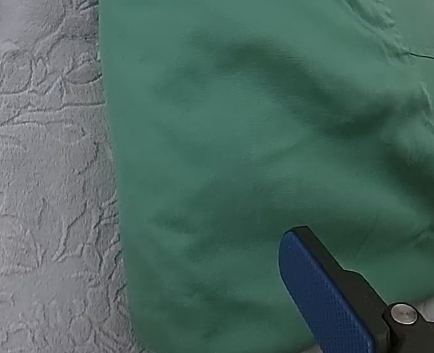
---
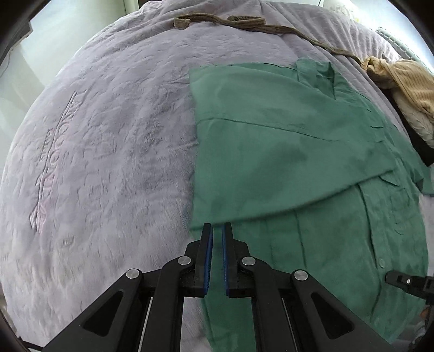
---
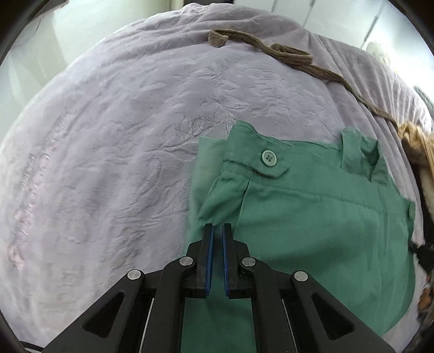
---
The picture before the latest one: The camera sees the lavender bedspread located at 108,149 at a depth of 163 mm.
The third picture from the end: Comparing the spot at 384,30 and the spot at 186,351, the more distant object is the spot at 384,30.
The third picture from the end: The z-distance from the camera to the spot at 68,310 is 187 mm.
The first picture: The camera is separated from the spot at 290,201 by 189 mm.
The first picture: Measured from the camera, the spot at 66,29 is 197 mm away.
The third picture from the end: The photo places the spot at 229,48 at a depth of 180 mm.
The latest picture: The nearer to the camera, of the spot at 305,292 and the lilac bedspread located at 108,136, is the spot at 305,292.
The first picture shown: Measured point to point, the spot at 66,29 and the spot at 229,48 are 93 mm apart.
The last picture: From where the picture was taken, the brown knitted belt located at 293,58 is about 305 mm away.
